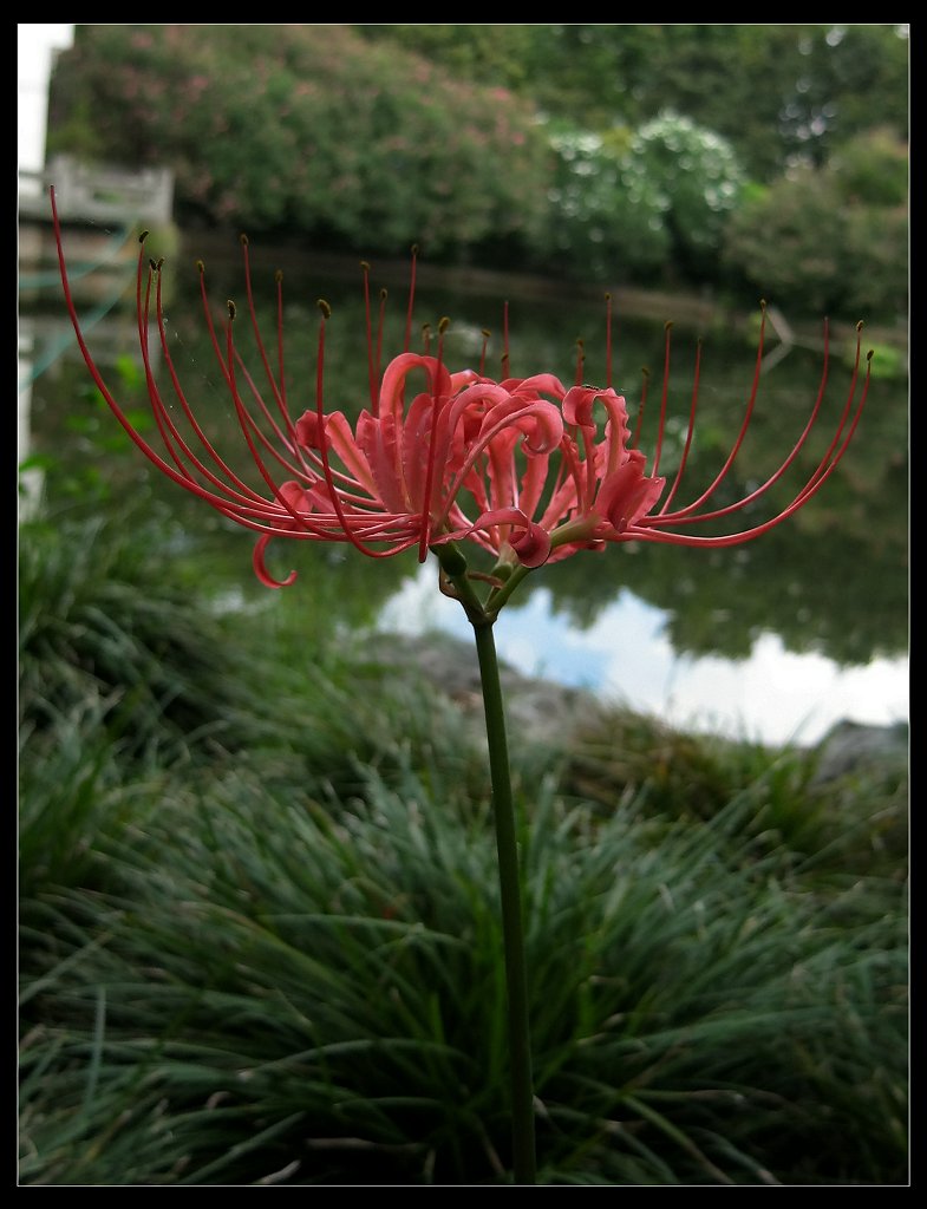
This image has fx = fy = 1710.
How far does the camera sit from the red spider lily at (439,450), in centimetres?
40.0
